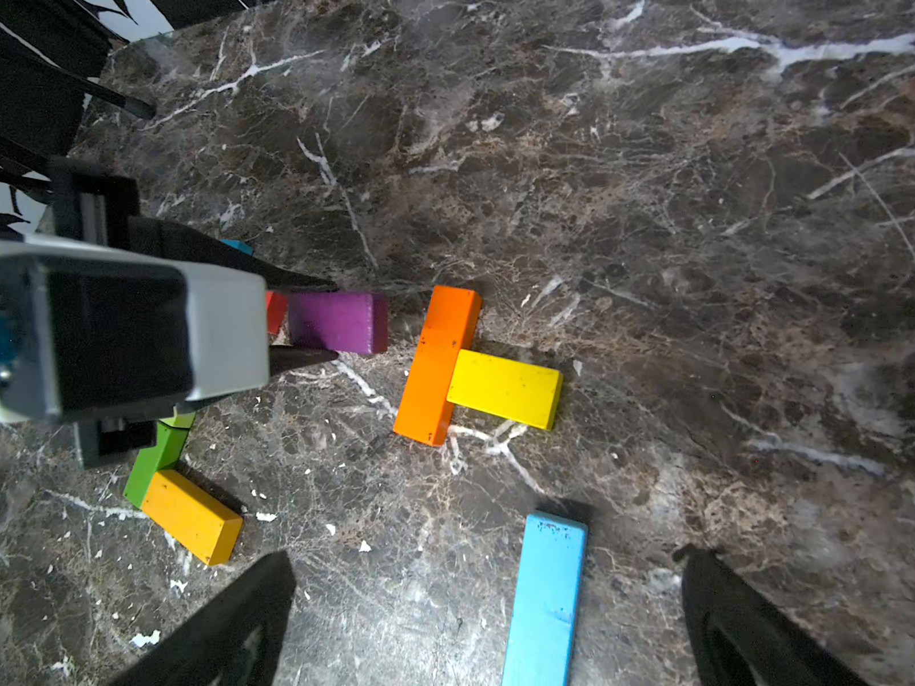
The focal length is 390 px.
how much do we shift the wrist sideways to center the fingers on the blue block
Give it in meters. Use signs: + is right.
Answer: 0.031
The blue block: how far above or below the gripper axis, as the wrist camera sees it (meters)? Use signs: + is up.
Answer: -0.087
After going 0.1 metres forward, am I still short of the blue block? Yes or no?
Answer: No
